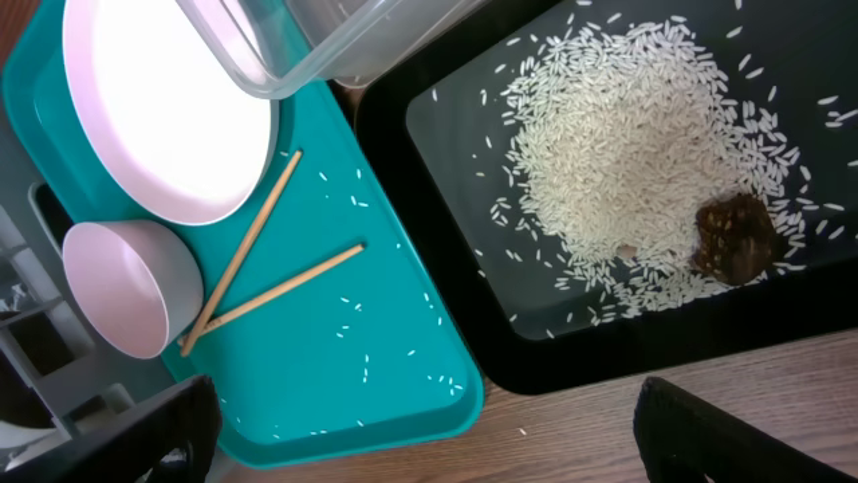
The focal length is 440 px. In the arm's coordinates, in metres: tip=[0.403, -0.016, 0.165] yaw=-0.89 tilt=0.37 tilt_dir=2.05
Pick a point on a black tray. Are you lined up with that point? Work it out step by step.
Black tray: pixel (794, 307)
Going straight down, the gripper lands at: (534, 204)
Offset right in the picture ≈ 0.126 m
Offset up in the picture ≈ -0.037 m
Picture right, in the arm's axes = (cos(yaw), sin(yaw)) = (cos(-0.89), sin(-0.89)) = (0.629, -0.777)
Picture up, in the arm's axes = (-sin(yaw), cos(yaw)) = (0.777, 0.629)
Move = offset right × picture right + offset up × picture up = 0.126 × (0.629, -0.777) + (-0.037) × (0.777, 0.629) = (0.051, -0.121) m
New position = tip + move = (0.403, -0.016) + (0.051, -0.121) = (0.454, -0.137) m
Distance to move = √(0.051² + (-0.121)²) = 0.131 m
Lined up (within 0.02 m)? 0.131 ≥ 0.02, so no
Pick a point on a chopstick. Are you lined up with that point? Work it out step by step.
Chopstick: pixel (275, 193)
Going straight down, the gripper lands at: (534, 204)
Offset right in the picture ≈ -0.177 m
Offset up in the picture ≈ -0.011 m, after correcting for the viewing angle (in raw pixels, the point is above the landing spot)
Picture right, in the arm's axes = (cos(yaw), sin(yaw)) = (cos(-0.89), sin(-0.89)) = (0.629, -0.777)
Picture up, in the arm's axes = (-sin(yaw), cos(yaw)) = (0.777, 0.629)
Move = offset right × picture right + offset up × picture up = -0.177 × (0.629, -0.777) + (-0.011) × (0.777, 0.629) = (-0.120, 0.131) m
New position = tip + move = (0.403, -0.016) + (-0.120, 0.131) = (0.283, 0.115) m
Distance to move = √((-0.120)² + 0.131²) = 0.178 m
Lined up (within 0.02 m)? 0.178 ≥ 0.02, so no
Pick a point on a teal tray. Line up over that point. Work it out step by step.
Teal tray: pixel (304, 413)
Going straight down, the gripper lands at: (534, 204)
Offset right in the picture ≈ -0.177 m
Offset up in the picture ≈ -0.206 m
Picture right, in the arm's axes = (cos(yaw), sin(yaw)) = (cos(-0.89), sin(-0.89)) = (0.629, -0.777)
Picture up, in the arm's axes = (-sin(yaw), cos(yaw)) = (0.777, 0.629)
Move = offset right × picture right + offset up × picture up = -0.177 × (0.629, -0.777) + (-0.206) × (0.777, 0.629) = (-0.271, 0.008) m
New position = tip + move = (0.403, -0.016) + (-0.271, 0.008) = (0.132, -0.008) m
Distance to move = √((-0.271)² + 0.008²) = 0.271 m
Lined up to begin with (within 0.02 m)? 0.271 ≥ 0.02, so no
